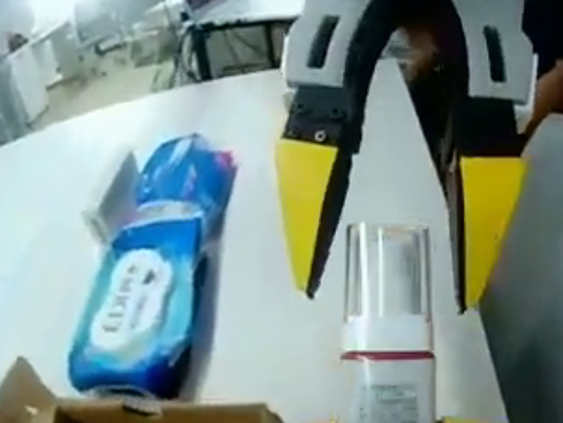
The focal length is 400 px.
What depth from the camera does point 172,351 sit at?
0.945 feet

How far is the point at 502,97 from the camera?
0.110 m

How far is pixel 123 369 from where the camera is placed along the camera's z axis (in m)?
0.272

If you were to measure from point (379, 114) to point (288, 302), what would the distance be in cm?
33.2

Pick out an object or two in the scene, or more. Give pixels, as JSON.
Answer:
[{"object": "clear pump bottle", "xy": [386, 410]}, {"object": "white table", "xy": [2, 243]}]

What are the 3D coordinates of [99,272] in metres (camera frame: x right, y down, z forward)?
(-0.187, 0.055, 0.365)

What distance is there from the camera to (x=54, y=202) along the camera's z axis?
0.573m

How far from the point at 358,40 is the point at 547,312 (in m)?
0.256

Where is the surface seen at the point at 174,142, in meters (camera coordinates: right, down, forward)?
(-0.135, -0.084, 0.471)

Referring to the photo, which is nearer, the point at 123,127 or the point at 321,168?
the point at 321,168

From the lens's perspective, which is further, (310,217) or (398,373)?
(310,217)

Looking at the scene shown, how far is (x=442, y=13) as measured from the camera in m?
0.134

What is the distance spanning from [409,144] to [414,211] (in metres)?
0.130

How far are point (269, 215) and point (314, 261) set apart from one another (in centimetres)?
31.0

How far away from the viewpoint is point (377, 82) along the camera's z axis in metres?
0.630

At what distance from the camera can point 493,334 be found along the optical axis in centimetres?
30.4

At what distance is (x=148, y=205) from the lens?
0.415 m

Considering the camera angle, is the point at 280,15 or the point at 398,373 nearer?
the point at 398,373
